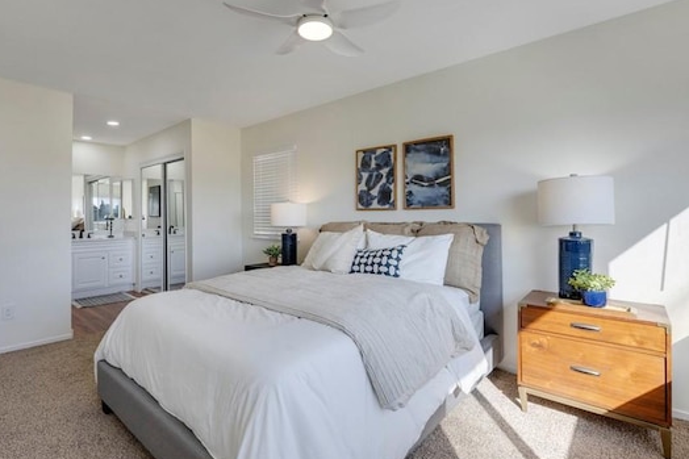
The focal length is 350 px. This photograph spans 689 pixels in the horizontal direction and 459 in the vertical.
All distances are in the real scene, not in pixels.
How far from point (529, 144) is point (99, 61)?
344cm

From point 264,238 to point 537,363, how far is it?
3386 mm

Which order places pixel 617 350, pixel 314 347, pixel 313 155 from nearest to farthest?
pixel 314 347 < pixel 617 350 < pixel 313 155

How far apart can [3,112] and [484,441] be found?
4.54 metres

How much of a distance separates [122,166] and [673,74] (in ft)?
22.7

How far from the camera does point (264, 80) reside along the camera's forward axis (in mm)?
3203

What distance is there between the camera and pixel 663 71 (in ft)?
7.35

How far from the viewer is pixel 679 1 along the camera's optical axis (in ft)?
7.15

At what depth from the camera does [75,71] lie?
9.25ft

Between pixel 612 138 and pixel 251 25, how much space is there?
2485 mm

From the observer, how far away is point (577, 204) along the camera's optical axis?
215cm

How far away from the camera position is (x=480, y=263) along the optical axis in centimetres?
268

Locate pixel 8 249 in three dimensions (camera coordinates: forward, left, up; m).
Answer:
(3.04, 3.09, -0.18)

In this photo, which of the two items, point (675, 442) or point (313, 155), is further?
point (313, 155)

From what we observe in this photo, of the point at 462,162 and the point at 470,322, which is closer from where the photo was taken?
the point at 470,322

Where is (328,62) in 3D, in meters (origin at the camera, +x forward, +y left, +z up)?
(2.87, 0.14, 1.40)

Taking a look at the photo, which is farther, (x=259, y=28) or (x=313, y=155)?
(x=313, y=155)

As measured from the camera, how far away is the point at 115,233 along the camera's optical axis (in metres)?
5.75

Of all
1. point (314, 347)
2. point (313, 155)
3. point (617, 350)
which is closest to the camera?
point (314, 347)

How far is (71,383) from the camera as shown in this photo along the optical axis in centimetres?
251

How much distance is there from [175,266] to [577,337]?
5.13 meters

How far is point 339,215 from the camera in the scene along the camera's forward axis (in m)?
3.86

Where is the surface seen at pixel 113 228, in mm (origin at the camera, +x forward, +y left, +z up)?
(5733, 3937, 31)
